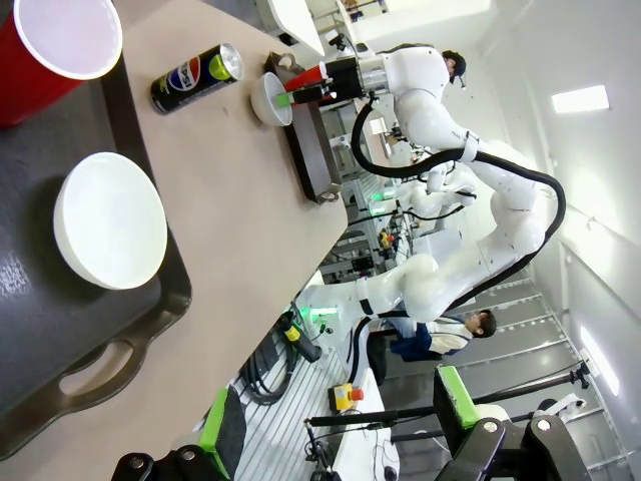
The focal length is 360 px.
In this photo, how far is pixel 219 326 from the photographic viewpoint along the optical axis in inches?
18.67

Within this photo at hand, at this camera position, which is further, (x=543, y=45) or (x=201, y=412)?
(x=543, y=45)

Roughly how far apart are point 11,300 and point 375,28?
4.202m

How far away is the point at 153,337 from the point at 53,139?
0.696ft

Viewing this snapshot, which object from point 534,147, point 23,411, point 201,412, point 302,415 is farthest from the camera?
point 534,147

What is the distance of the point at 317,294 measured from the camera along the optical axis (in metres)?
1.171

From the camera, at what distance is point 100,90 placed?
0.324 m

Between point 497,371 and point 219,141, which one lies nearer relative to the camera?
point 219,141

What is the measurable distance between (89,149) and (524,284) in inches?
218.88

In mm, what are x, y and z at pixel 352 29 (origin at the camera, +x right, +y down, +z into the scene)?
(433, -2393, 3472)

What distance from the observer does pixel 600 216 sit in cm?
276.5

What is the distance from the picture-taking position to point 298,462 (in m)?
0.851

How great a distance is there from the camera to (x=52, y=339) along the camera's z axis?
0.239m

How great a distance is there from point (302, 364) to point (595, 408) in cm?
387.2

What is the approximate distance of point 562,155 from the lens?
3170 millimetres

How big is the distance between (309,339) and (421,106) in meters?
0.743

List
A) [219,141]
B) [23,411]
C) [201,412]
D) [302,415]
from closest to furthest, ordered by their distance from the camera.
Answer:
[23,411], [201,412], [219,141], [302,415]

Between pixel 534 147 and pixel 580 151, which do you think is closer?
pixel 580 151

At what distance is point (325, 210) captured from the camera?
1028mm

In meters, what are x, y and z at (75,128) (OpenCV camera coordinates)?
(-0.233, -0.118, 0.291)

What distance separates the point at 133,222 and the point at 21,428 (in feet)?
0.685

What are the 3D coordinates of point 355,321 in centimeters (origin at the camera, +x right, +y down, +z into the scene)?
(13.5, 23.1, 113.2)

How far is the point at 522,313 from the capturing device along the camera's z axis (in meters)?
4.426
